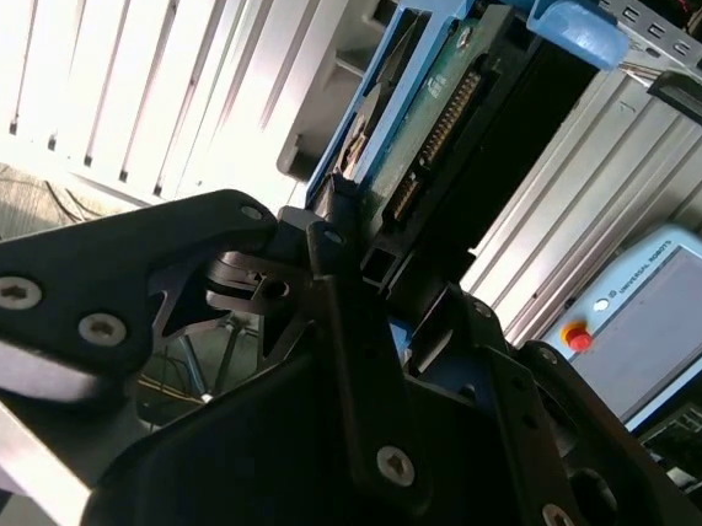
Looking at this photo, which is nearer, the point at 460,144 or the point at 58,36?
the point at 460,144

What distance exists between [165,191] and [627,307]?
0.57 metres

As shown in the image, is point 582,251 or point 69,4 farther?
point 582,251

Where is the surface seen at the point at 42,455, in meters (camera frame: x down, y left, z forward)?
(0.024, 0.039, 0.061)

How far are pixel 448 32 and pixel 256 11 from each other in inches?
15.32

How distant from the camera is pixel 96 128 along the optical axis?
521 mm

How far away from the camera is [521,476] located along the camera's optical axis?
0.241 ft

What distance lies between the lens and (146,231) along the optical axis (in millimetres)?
90

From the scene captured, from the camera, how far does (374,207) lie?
5.39 inches

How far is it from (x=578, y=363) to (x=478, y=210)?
602mm

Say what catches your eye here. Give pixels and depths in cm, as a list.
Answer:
- disk [438, 113]: 12.1 cm

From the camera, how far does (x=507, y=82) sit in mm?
107

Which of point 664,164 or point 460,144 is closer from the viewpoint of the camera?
point 460,144

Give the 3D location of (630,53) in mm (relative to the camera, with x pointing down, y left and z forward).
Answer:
(-166, -221, 381)

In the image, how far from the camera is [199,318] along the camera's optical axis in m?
0.10

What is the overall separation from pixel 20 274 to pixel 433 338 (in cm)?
9.1

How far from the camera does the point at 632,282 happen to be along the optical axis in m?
0.58

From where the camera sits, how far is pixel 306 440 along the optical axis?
0.07 metres
